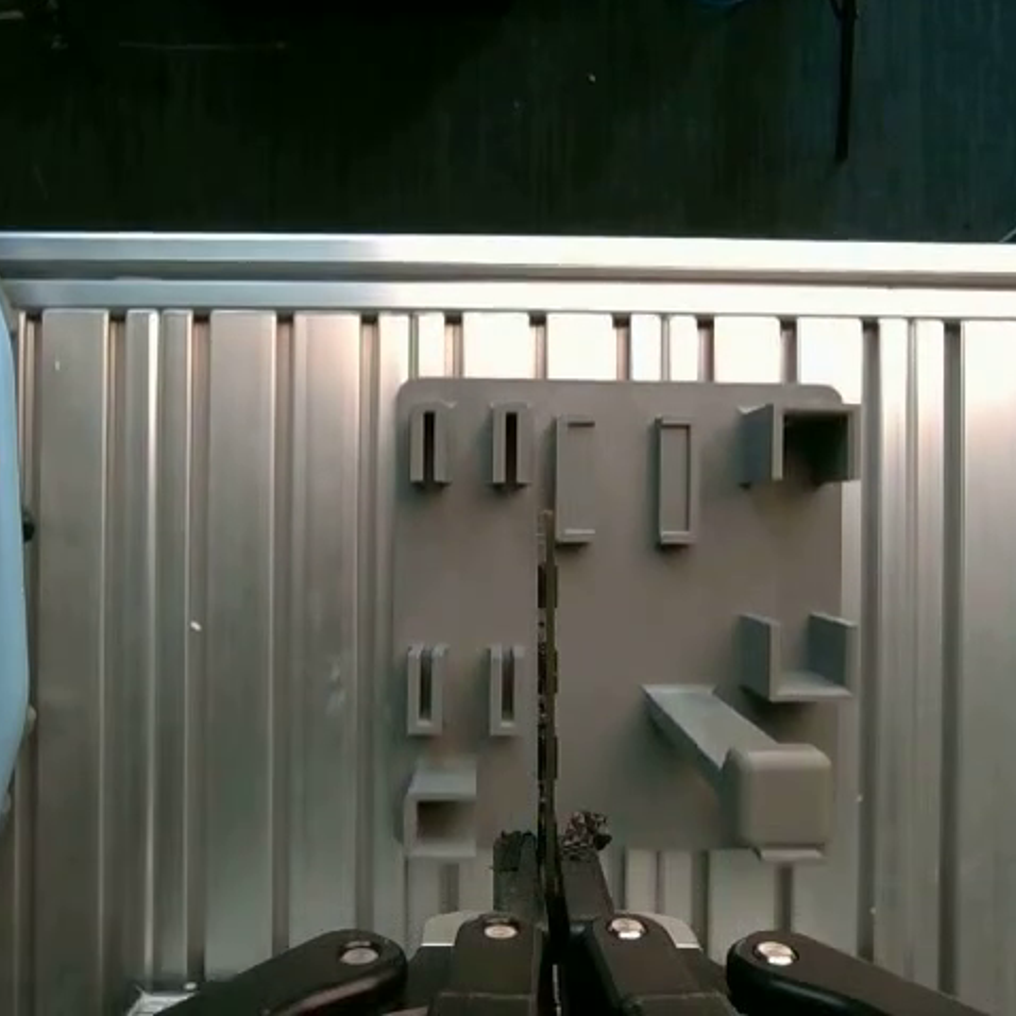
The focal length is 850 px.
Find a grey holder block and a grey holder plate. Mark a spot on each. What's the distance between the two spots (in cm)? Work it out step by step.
Grey holder block: pixel (821, 676), depth ≈ 37.4 cm
Grey holder plate: pixel (693, 494), depth ≈ 37.8 cm
Difference across the image ≈ 9.9 cm
Depth difference = 37.8 - 37.4 = 0.4 cm
Straight-line distance = √(difference across the image² + depth difference²) = √(9.9² + 0.4²) = 9.9 cm
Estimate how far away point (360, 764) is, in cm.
39.2
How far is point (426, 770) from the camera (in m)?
0.378
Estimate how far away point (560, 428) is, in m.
0.376
